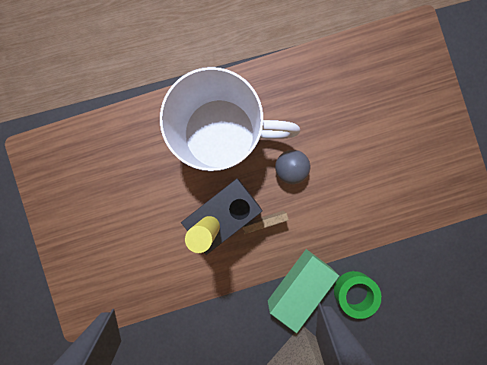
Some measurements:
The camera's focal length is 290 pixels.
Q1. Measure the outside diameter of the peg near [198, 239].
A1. Around 2.0 cm

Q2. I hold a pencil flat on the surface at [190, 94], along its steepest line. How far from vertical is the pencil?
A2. Around 4°

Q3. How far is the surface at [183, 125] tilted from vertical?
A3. Around 5°

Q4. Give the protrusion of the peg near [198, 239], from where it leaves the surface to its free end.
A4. Around 6.5 cm

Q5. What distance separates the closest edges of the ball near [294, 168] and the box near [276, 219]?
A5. Around 3.3 cm

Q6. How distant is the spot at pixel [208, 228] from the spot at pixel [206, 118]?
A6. Around 17.3 cm

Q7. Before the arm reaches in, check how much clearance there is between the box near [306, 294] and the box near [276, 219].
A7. Around 4.6 cm

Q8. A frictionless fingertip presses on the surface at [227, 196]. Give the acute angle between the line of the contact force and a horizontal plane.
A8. Around 90°

